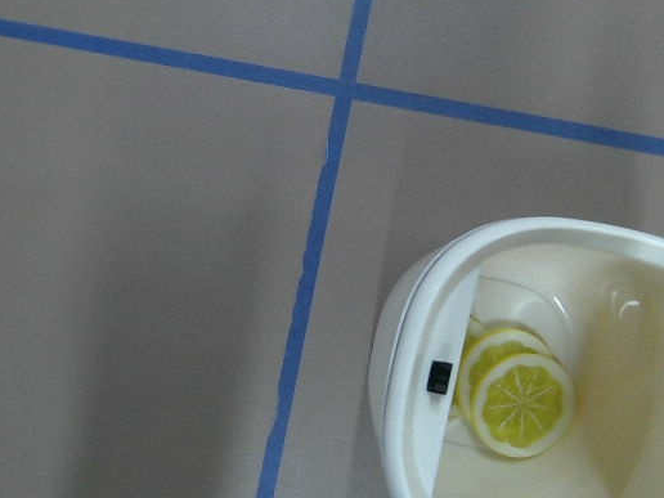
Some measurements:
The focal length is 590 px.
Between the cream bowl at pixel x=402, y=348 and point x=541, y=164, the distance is 189 millimeters.
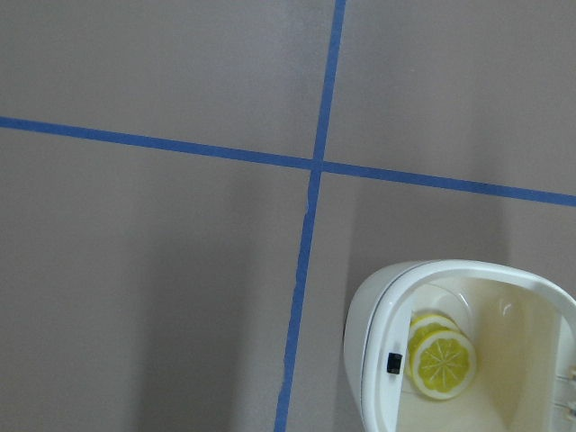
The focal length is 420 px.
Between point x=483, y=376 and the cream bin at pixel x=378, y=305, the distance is 180 millimeters.
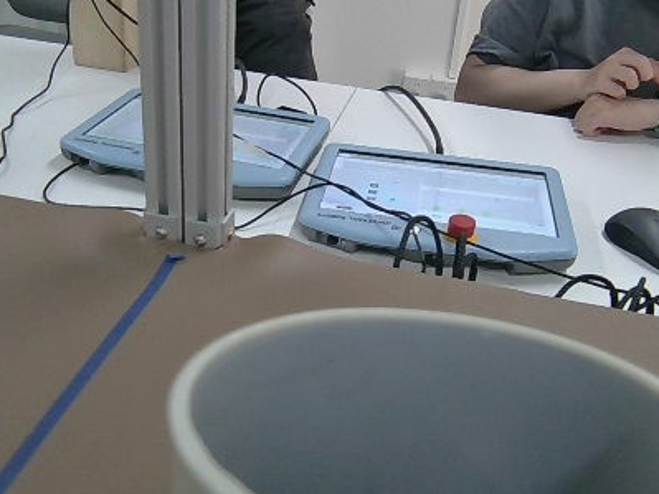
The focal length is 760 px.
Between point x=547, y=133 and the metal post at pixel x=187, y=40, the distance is 755 millimeters.
